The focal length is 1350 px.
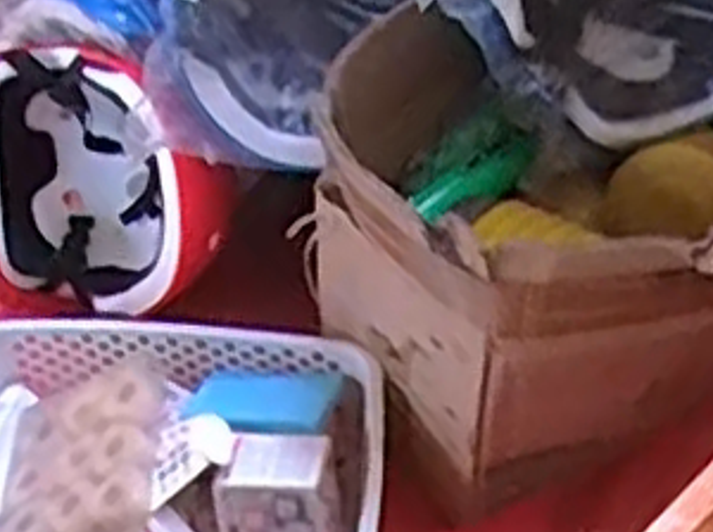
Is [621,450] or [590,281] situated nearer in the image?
[590,281]

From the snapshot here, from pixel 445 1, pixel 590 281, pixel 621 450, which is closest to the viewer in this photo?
pixel 590 281

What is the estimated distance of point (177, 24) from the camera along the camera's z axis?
2.896 ft

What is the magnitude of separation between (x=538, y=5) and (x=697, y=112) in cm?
13.8

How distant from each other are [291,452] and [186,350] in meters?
0.13

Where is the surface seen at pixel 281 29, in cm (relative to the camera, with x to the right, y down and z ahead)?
(-5.5, -17.5, 98.7)

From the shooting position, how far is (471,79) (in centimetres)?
93.2

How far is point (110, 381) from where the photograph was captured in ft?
3.00

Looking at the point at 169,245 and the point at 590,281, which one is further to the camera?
the point at 169,245

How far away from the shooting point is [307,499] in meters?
0.82

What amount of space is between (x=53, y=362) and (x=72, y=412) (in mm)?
49

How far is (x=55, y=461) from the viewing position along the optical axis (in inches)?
35.41

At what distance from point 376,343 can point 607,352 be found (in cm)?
17.0

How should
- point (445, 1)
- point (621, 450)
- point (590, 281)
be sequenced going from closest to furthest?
point (590, 281) → point (445, 1) → point (621, 450)

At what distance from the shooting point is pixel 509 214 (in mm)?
830

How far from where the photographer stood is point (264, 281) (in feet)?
3.84

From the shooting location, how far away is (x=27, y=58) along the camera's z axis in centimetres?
99.8

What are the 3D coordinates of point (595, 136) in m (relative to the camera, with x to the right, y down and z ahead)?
(0.154, -0.084, 0.873)

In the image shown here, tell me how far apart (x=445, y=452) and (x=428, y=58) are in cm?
25.7

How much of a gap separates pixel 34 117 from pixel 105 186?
82 millimetres

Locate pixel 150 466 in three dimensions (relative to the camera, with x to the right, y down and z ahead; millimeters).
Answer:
(-128, 125, 849)

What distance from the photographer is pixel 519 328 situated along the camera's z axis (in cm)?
74.3

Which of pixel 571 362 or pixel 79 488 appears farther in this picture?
pixel 79 488
